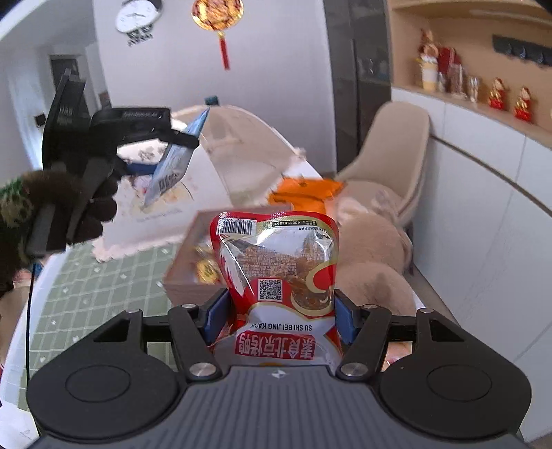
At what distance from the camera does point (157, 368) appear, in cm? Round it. 5 cm
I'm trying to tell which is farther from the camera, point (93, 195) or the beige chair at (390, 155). the beige chair at (390, 155)
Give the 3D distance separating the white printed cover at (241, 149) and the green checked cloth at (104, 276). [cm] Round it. 48 cm
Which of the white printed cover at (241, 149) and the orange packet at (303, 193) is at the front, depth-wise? the orange packet
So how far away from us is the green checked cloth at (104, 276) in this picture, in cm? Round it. 47 cm
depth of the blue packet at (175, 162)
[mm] 277 mm
